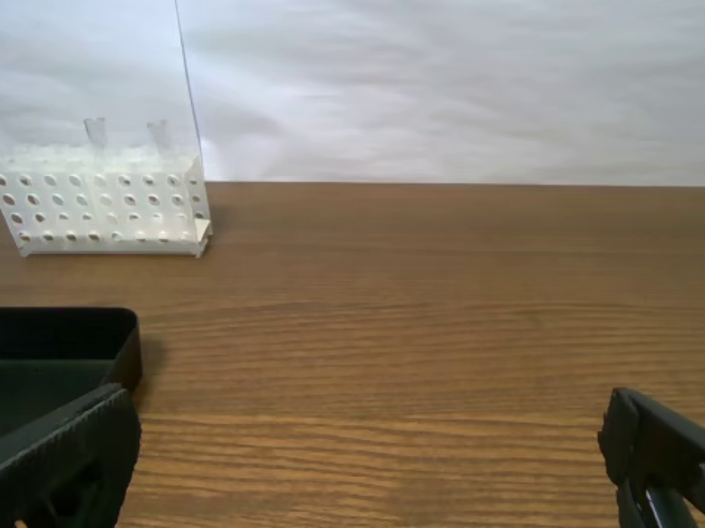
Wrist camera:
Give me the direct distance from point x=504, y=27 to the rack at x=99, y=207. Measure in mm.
460 millimeters
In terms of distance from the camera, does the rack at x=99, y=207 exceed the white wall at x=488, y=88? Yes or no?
no
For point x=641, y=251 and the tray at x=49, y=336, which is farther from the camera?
point x=641, y=251
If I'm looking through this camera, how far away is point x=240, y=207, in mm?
566 millimeters
